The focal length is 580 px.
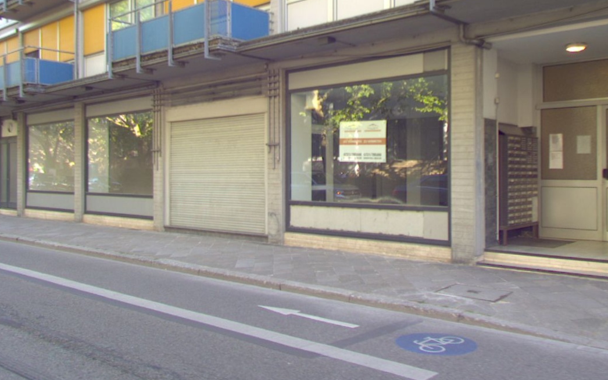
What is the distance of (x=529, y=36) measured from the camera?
8320mm

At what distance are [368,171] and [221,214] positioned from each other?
870cm

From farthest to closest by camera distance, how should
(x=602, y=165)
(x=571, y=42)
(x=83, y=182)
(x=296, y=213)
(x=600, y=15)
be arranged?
(x=83, y=182), (x=296, y=213), (x=602, y=165), (x=571, y=42), (x=600, y=15)

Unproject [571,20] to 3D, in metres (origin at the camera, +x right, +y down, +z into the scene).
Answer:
(3.58, -2.21, 7.64)

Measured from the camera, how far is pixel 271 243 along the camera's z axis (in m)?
11.5

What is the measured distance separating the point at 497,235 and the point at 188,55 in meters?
6.37

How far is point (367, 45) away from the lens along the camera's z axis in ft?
32.4

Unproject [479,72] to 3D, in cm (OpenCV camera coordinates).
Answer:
(262, -170, 857)

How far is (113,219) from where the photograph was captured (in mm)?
15678

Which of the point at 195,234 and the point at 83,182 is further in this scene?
the point at 83,182

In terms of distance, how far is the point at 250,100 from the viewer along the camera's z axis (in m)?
11.9

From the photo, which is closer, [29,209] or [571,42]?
[571,42]

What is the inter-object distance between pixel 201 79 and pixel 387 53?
4.87m

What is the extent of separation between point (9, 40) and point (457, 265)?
17847 mm

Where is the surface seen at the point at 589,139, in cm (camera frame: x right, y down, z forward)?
(487, -84, 984)

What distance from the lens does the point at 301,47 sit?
10.1 meters

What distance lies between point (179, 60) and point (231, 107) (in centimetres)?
163

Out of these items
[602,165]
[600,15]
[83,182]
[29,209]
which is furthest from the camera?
[29,209]

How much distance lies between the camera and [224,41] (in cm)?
1048

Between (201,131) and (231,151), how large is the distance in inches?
45.4

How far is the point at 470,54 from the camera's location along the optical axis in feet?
28.2

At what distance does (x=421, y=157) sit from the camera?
15170mm

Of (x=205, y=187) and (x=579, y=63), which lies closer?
(x=579, y=63)
